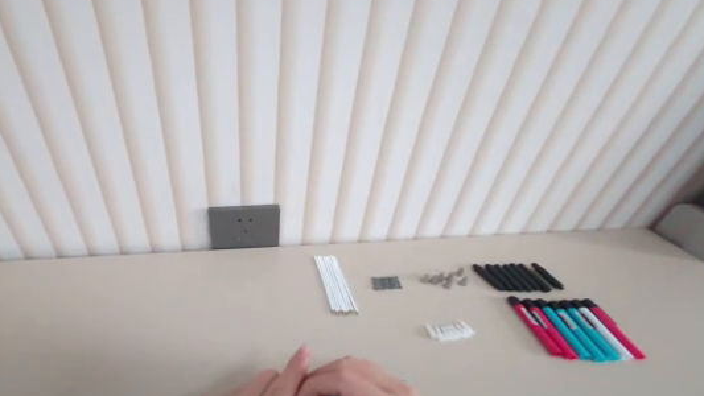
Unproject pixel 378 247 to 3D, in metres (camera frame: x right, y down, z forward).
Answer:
(0.029, 0.085, 0.583)

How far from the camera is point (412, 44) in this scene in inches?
38.62

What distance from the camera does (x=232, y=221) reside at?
50.7cm

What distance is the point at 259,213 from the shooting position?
50.7cm

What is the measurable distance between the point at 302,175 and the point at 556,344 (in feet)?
2.837

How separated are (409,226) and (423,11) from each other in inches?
34.53

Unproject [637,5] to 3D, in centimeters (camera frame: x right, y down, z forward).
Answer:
(26.2, -24.1, 42.5)

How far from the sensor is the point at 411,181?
4.360 ft

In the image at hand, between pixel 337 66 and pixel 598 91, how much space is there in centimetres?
63.3

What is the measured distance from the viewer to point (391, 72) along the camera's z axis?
102.5 cm

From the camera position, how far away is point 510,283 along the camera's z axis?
55.5 cm

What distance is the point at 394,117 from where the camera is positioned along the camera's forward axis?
114.3 centimetres

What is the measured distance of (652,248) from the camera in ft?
2.230

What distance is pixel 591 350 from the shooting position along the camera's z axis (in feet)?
1.571

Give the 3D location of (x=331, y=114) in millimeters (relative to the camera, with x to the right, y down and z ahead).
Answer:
(-57, -297, 1100)
